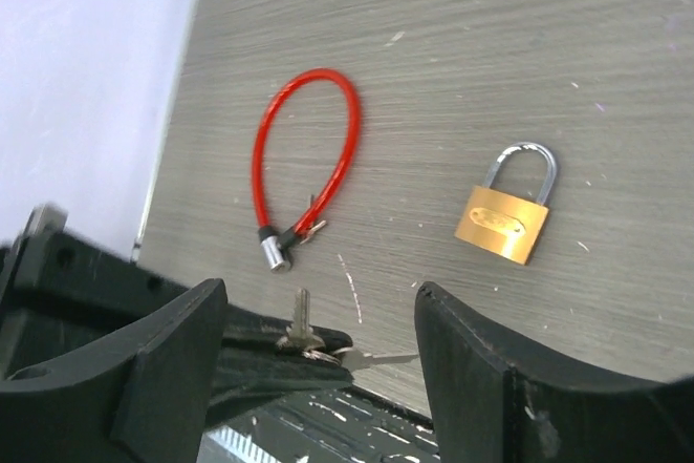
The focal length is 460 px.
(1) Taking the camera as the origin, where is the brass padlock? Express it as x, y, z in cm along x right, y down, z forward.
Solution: (14.9, -1.3, 38.1)
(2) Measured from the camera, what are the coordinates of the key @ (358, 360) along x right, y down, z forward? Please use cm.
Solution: (1.3, 5.1, 18.4)
